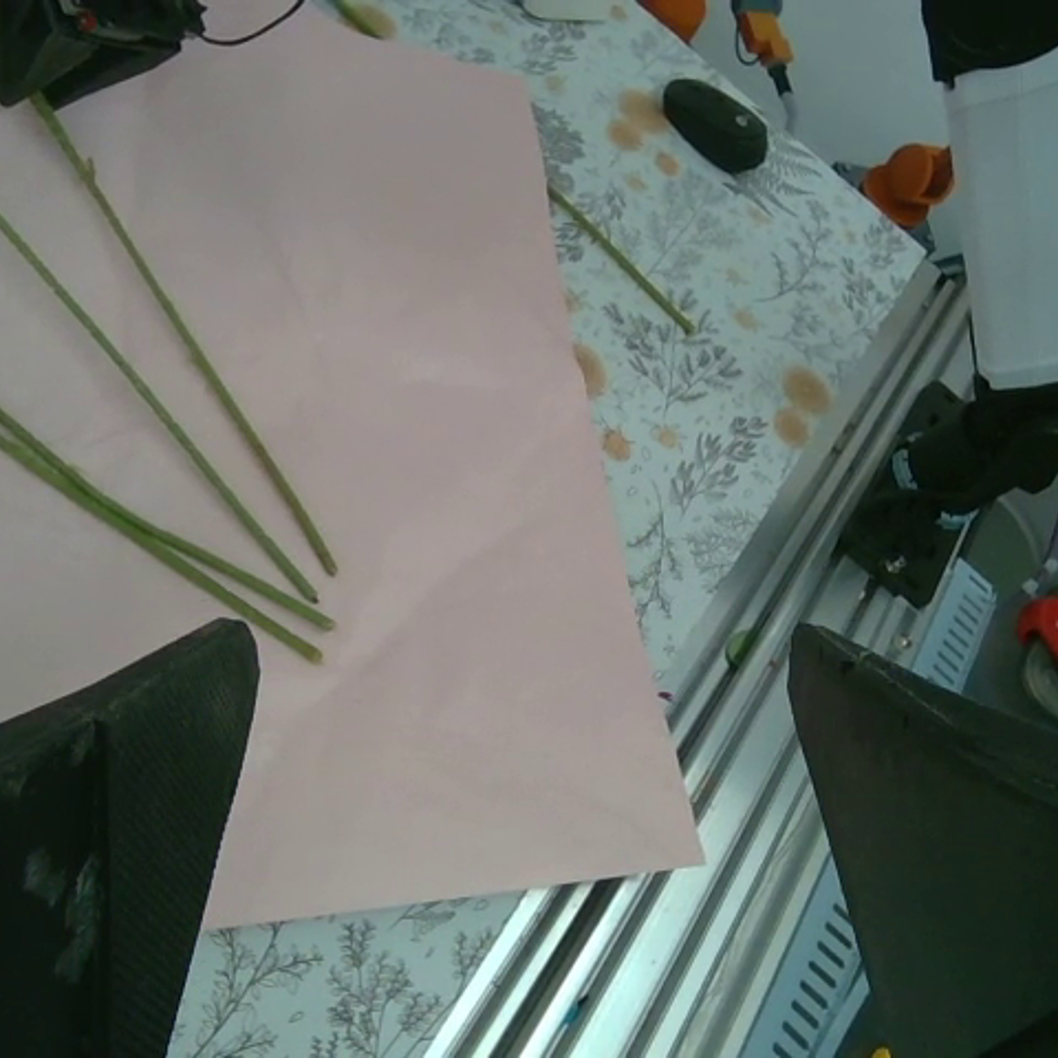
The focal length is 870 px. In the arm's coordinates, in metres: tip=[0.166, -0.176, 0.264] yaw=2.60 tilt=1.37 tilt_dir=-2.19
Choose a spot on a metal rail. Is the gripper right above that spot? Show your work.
Metal rail: pixel (807, 598)
Spot straight below the gripper: (316, 842)
Gap right in the image ≈ 0.283 m
Gap up in the image ≈ 0.158 m
Image right, in the arm's axes = (cos(yaw), sin(yaw)) = (cos(2.60), sin(2.60)) = (-0.857, 0.516)
Image up, in the arm's axes = (-sin(yaw), cos(yaw)) = (-0.516, -0.857)
Move = gap right · image right + gap up · image up = 0.283 · (-0.857, 0.516) + 0.158 · (-0.516, -0.857) = (-0.324, 0.011) m
Target = tip + move = (0.166, -0.176) + (-0.324, 0.011) = (-0.158, -0.165) m
Distance to move = √((-0.324)² + 0.011²) = 0.324 m
Lined up (within 0.02 m)? 0.324 ≥ 0.02, so no
